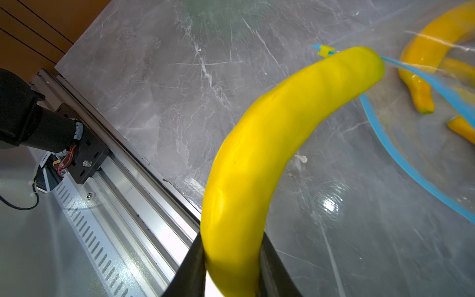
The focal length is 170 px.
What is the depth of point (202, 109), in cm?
26.0
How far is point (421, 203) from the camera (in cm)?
15.4
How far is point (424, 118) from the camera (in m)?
0.174
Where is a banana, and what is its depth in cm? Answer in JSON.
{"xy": [249, 141], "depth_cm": 7.8}
